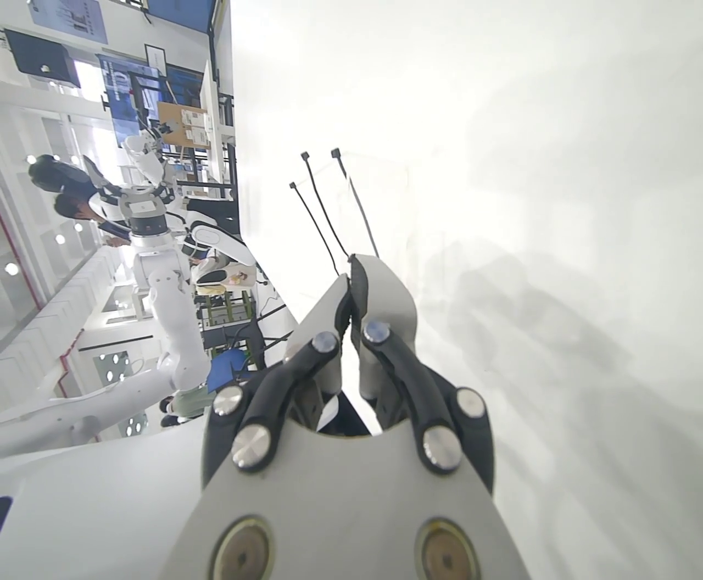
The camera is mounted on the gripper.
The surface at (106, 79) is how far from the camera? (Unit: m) It's about 3.119 meters away.
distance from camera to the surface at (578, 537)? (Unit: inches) Around 3.8 inches.
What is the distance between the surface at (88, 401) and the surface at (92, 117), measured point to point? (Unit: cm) My estimate is 497.4 centimeters.
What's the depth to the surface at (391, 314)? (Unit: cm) About 9.4 centimeters from the camera.
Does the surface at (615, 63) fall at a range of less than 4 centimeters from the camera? no
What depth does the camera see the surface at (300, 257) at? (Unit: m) The surface at (300, 257) sits about 0.342 meters away.
